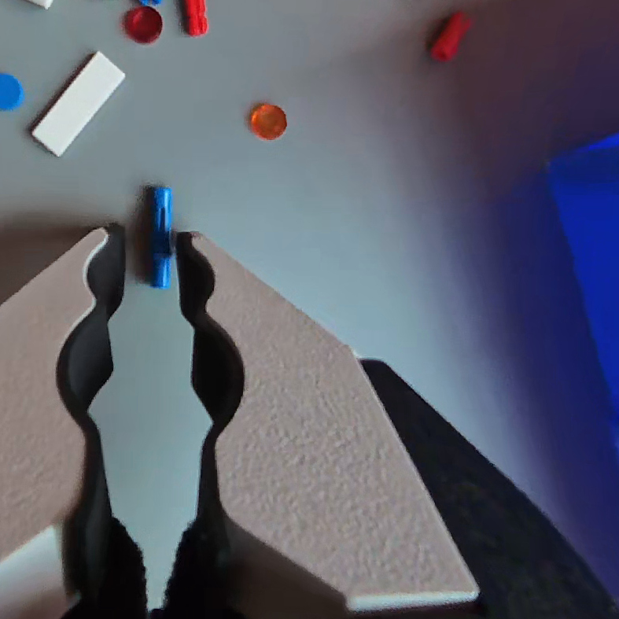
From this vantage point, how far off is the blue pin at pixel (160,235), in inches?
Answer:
From the viewpoint of this photo, the blue pin at pixel (160,235) is 5.8 inches away.
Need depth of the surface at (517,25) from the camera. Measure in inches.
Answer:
In this image, the depth of the surface at (517,25) is roughly 6.6 inches.
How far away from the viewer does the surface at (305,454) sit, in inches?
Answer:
Along the camera's viewing axis, the surface at (305,454) is 3.2 inches out.
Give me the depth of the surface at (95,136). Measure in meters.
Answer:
The camera sees the surface at (95,136) at a depth of 0.141 meters.
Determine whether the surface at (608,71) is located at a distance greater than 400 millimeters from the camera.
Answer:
no
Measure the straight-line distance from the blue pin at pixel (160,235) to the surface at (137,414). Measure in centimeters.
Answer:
As the crow flies, the blue pin at pixel (160,235) to the surface at (137,414) is 4.7 centimeters.
